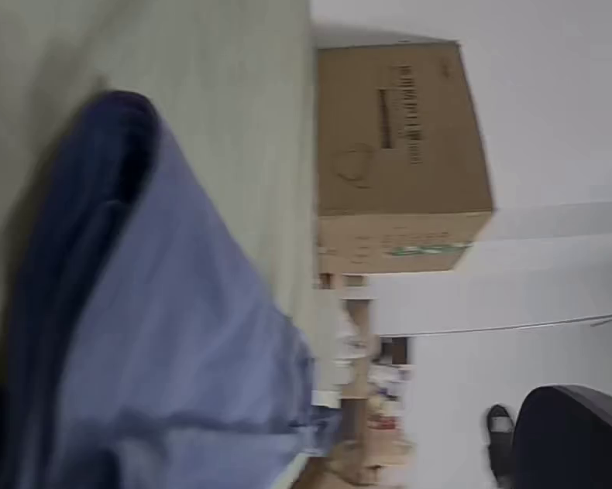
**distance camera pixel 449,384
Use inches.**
around 140.5 inches

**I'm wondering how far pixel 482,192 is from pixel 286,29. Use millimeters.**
around 768 millimeters

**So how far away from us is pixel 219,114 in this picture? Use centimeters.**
around 25.2 centimeters

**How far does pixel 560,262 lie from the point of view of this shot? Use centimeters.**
around 333.6 centimeters

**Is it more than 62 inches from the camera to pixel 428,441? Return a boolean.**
true

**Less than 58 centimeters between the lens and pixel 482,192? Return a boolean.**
false

